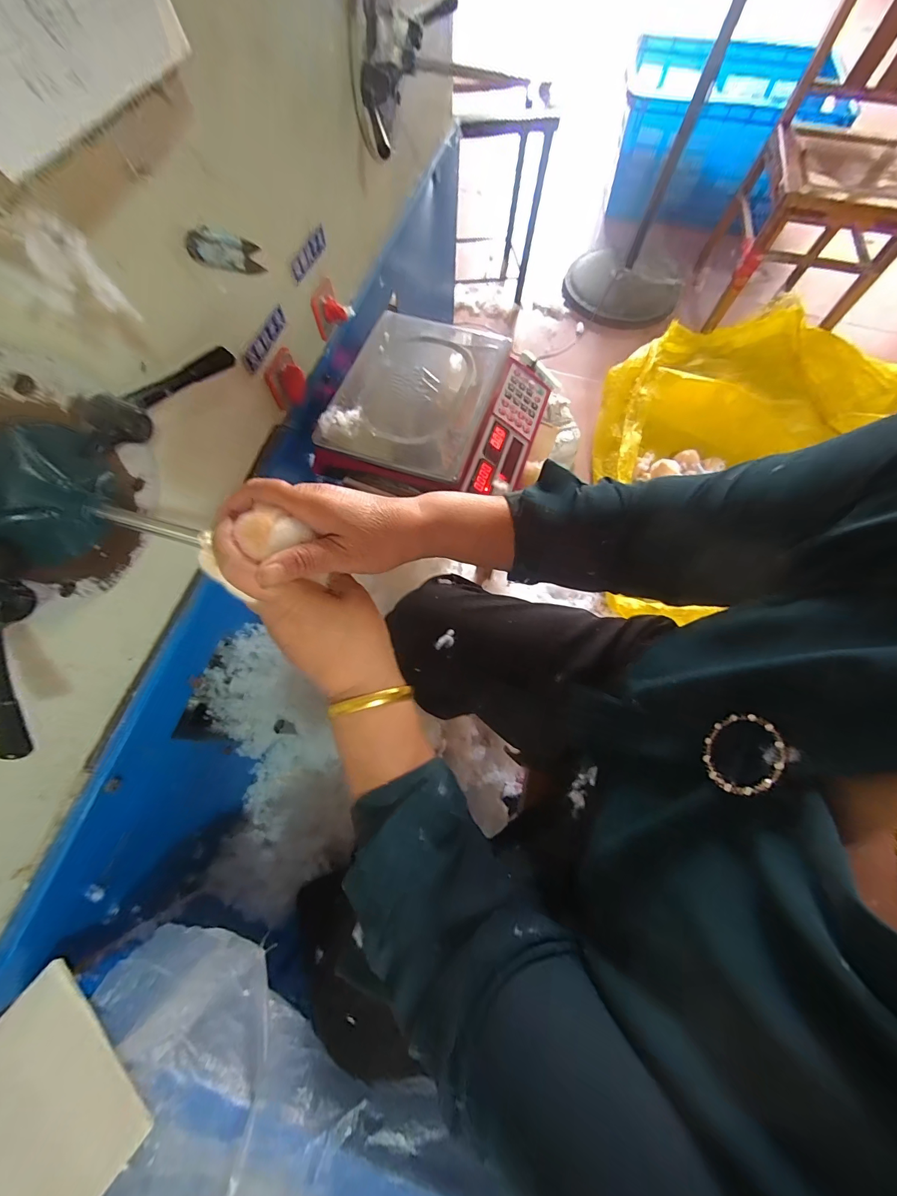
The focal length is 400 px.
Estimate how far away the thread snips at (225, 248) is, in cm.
41.3
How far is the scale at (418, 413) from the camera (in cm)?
64.1
